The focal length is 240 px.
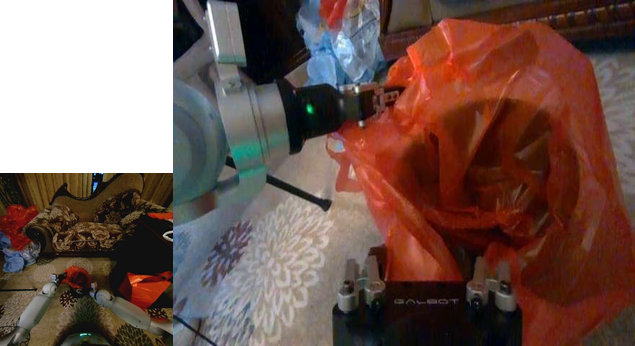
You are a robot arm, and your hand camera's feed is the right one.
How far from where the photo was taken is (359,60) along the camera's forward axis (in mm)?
1019

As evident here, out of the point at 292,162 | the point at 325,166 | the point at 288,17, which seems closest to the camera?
the point at 325,166

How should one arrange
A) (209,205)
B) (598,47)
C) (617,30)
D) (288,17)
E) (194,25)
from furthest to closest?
(288,17)
(194,25)
(598,47)
(617,30)
(209,205)

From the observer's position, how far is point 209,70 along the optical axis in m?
1.335

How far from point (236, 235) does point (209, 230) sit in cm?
22.1

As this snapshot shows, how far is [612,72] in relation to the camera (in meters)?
0.616

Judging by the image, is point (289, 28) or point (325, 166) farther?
point (289, 28)

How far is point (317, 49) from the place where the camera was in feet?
3.706

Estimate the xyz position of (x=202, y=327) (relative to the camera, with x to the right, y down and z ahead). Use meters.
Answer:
(-0.580, 0.321, 0.669)

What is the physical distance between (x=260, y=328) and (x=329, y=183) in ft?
1.218

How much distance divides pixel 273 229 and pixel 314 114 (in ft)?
2.131

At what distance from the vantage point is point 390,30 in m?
0.932

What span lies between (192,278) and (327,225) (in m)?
0.561

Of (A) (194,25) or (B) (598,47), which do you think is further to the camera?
(A) (194,25)

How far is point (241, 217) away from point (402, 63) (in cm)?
89.9

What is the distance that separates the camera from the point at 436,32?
305mm

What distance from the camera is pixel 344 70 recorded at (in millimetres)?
1057

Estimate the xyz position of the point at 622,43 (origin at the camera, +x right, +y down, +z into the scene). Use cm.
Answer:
(59.8, -27.9, 65.1)

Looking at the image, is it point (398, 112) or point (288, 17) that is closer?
point (398, 112)

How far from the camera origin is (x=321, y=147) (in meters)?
0.990

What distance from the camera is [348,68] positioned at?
40.83 inches

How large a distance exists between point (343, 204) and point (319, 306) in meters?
0.245

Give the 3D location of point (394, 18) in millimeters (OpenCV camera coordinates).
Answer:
(-46, -452, 887)
